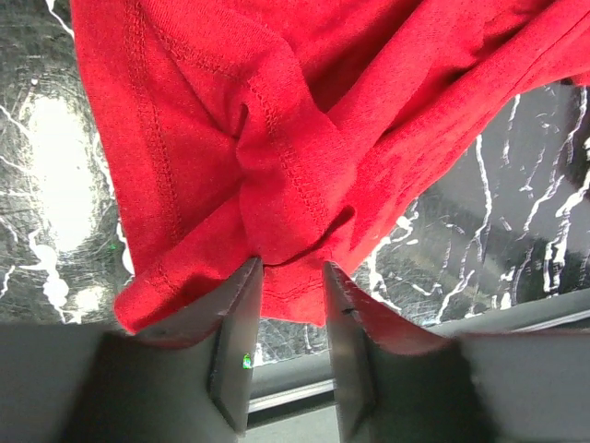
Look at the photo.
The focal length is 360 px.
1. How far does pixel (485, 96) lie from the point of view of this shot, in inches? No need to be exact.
7 inches.
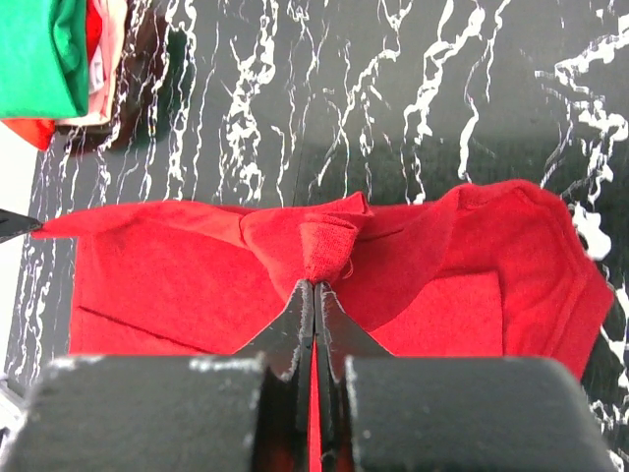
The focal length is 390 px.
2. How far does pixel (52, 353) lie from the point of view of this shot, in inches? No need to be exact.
24 inches.
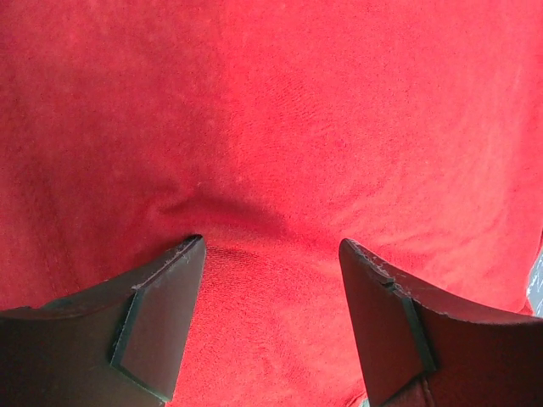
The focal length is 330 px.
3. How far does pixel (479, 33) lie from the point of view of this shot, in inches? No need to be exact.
9 inches.
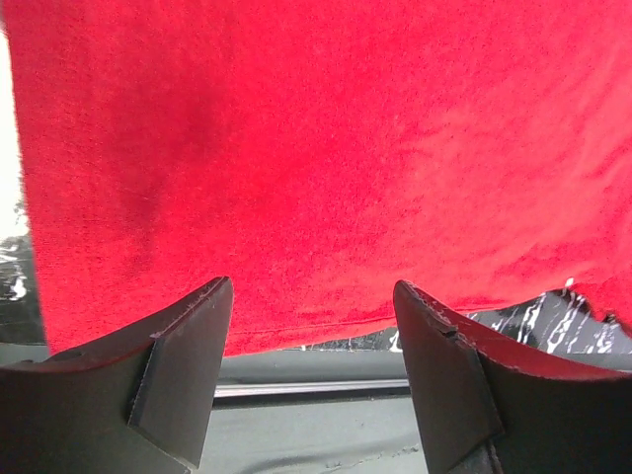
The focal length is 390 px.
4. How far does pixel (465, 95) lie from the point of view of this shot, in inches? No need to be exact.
9 inches.
